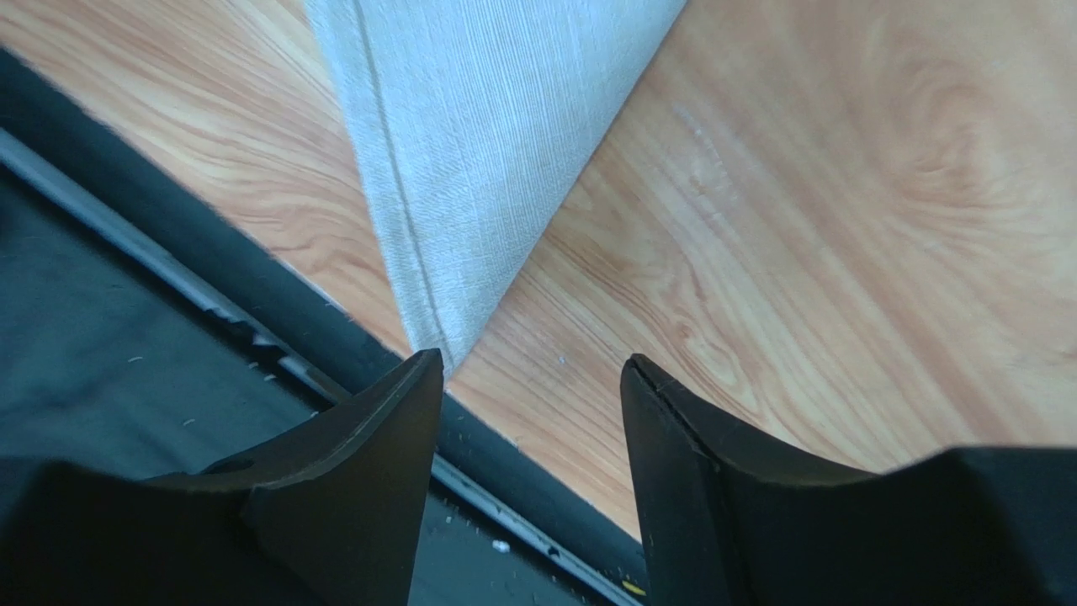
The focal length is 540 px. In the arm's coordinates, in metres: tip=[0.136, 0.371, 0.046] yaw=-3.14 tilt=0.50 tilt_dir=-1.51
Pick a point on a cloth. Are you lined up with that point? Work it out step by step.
Cloth: at (484, 82)
Spot straight below the gripper: (533, 316)
Error right in the picture ≈ -0.013 m
Error up in the picture ≈ 0.072 m
Picture right, in the arm's axes = (cos(yaw), sin(yaw)) = (cos(-3.14), sin(-3.14)) = (-1.000, -0.002)
Picture up, in the arm's axes = (-sin(yaw), cos(yaw)) = (0.002, -1.000)
Move = error right × picture right + error up × picture up = -0.013 × (-1.000, -0.002) + 0.072 × (0.002, -1.000) = (0.013, -0.072) m
New position = tip + move = (0.136, 0.371) + (0.013, -0.072) = (0.149, 0.299) m
Distance to move = √(0.013² + (-0.072)²) = 0.073 m
Lined up (within 0.02 m)? 0.073 ≥ 0.02, so no
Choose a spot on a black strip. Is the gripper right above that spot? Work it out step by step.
Black strip: at (43, 119)
Spot straight below the gripper: (533, 316)
Error right in the picture ≈ -0.149 m
Error up in the picture ≈ 0.063 m
Picture right, in the arm's axes = (cos(yaw), sin(yaw)) = (cos(-3.14), sin(-3.14)) = (-1.000, -0.002)
Picture up, in the arm's axes = (-sin(yaw), cos(yaw)) = (0.002, -1.000)
Move = error right × picture right + error up × picture up = -0.149 × (-1.000, -0.002) + 0.063 × (0.002, -1.000) = (0.149, -0.063) m
New position = tip + move = (0.136, 0.371) + (0.149, -0.063) = (0.285, 0.308) m
Distance to move = √(0.149² + (-0.063)²) = 0.162 m
Lined up (within 0.02 m)? 0.162 ≥ 0.02, so no
